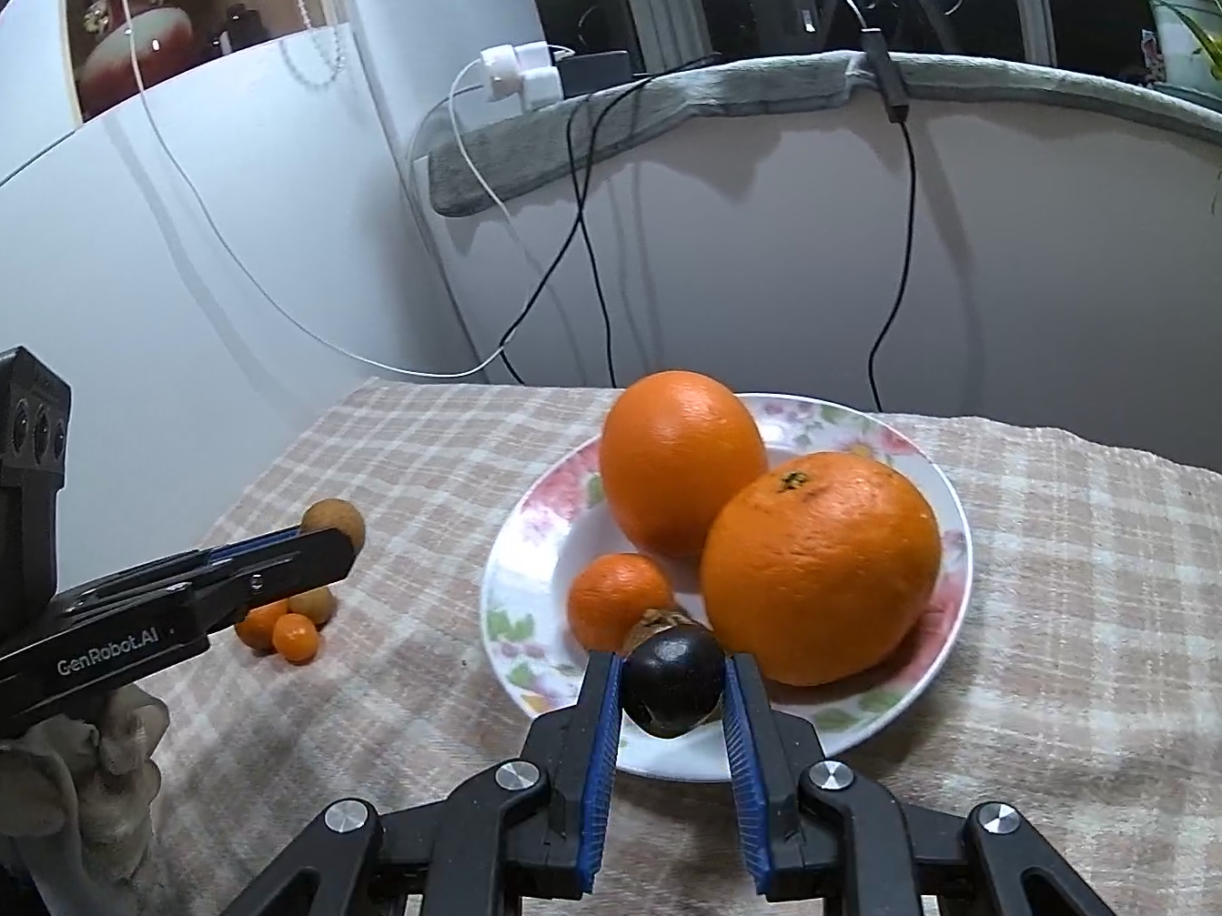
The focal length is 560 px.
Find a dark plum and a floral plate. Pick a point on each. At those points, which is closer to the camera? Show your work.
Dark plum: pixel (673, 681), depth ≈ 11.1 cm
Floral plate: pixel (953, 536), depth ≈ 17.5 cm
Comparison: 11.1 < 17.5
Answer: dark plum
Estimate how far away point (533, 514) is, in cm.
23.5
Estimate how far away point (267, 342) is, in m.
0.404
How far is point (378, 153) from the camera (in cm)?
44.0
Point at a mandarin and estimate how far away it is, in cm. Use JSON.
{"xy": [619, 600], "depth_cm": 18.1}
